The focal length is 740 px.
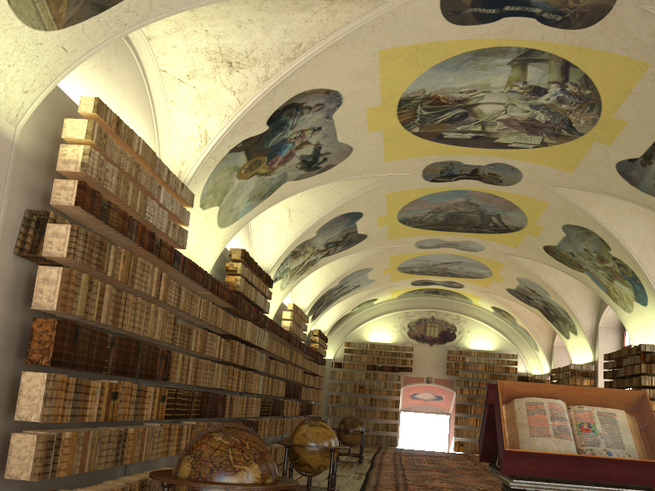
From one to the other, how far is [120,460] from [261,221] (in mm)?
10348

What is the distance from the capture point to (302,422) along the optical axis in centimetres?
1282

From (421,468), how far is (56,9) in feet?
60.4

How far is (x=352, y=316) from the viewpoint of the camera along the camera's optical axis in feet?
122

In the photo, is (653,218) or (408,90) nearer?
(408,90)

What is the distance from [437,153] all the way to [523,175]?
2397 mm

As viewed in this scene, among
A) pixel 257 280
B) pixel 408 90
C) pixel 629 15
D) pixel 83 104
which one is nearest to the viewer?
pixel 83 104

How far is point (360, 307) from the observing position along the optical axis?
3630 cm

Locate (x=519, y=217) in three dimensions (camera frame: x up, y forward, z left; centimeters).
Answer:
(80, 2070, -545)

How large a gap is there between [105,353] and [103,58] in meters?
3.89

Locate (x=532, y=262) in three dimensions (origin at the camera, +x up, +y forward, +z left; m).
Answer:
(-0.60, 25.23, -7.12)

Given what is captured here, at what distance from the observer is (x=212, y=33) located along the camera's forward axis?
10.7 metres

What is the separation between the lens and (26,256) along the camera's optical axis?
8010mm

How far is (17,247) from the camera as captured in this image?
8.00 m

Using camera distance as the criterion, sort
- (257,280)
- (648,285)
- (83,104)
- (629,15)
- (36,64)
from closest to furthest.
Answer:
(36,64)
(83,104)
(629,15)
(257,280)
(648,285)

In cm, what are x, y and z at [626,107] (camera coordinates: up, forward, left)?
(242, 1272, -525)

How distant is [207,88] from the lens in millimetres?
11615

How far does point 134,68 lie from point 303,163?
4.87m

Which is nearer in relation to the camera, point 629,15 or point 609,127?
point 629,15

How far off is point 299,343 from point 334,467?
1240cm

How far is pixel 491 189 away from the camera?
19.0 metres

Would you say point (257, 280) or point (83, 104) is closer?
point (83, 104)

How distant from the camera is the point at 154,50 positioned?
36.1ft
